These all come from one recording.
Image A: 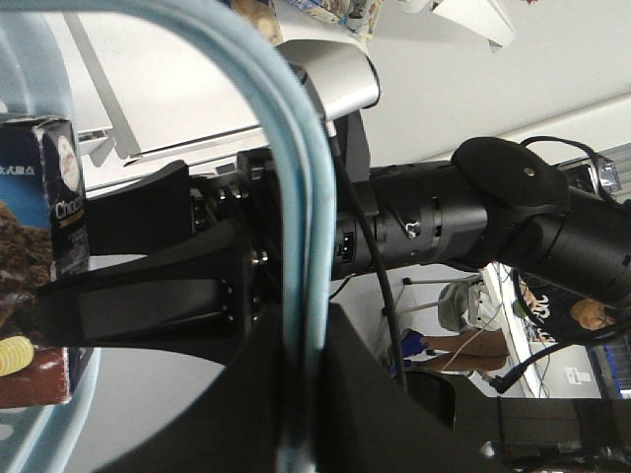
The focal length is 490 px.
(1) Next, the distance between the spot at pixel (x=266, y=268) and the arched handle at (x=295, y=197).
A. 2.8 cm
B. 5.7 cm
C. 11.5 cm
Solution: C.
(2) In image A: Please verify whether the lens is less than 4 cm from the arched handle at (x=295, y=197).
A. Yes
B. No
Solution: B.
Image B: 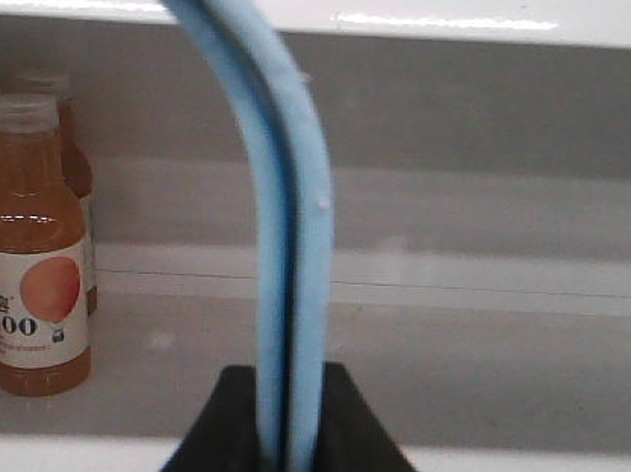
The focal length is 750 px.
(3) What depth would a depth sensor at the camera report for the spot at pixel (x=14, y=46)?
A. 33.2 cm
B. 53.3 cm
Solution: B.
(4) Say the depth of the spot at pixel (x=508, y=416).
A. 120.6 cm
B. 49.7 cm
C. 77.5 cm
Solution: B.
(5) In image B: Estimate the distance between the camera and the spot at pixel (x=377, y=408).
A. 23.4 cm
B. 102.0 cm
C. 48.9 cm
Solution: C.
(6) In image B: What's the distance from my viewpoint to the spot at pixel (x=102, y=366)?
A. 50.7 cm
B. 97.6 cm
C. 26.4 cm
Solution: A.
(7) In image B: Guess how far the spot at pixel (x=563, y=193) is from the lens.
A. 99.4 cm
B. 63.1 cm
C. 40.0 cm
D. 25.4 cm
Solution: B.
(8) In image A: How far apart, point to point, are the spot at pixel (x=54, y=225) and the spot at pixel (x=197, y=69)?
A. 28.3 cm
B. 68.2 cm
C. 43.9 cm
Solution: C.
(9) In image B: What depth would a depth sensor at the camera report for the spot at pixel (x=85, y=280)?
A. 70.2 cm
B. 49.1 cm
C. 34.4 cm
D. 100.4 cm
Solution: B.
